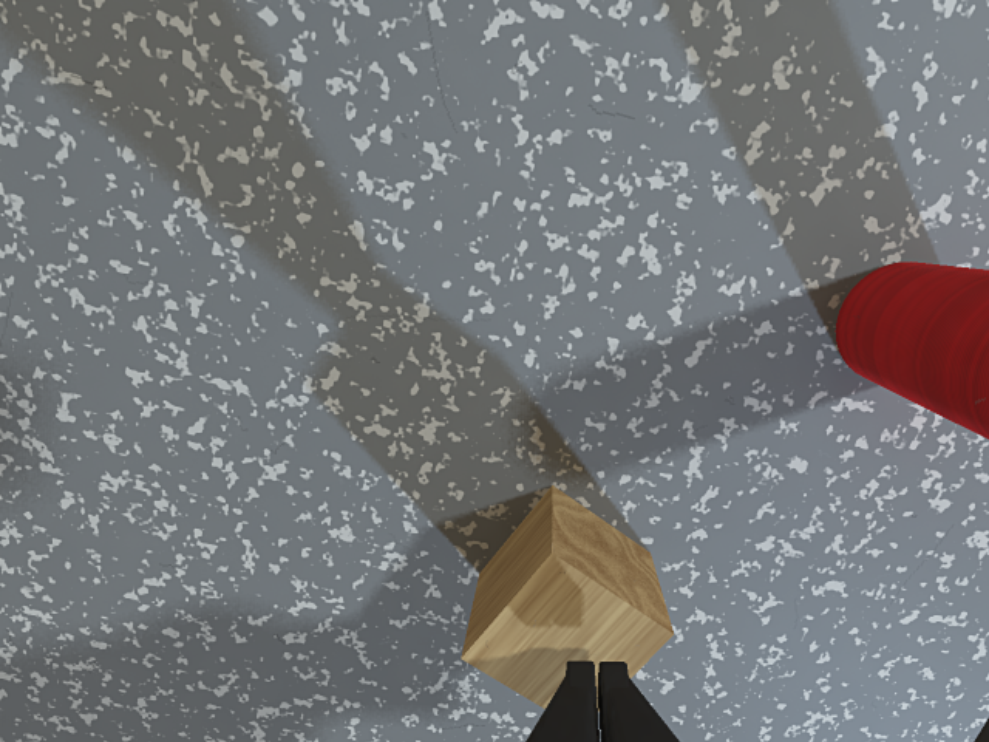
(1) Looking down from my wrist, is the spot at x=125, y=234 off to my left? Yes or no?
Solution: yes
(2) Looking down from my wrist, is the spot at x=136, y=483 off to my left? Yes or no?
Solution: yes
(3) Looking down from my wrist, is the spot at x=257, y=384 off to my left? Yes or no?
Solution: yes
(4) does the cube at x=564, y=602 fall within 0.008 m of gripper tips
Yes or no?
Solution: no
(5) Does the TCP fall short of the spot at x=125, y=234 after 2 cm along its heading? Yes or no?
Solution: yes
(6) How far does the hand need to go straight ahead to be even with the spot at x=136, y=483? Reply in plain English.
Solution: Ignoring sideways offset, the spot at x=136, y=483 is ahead of the fingertips along the approach axis by 4.3 cm.
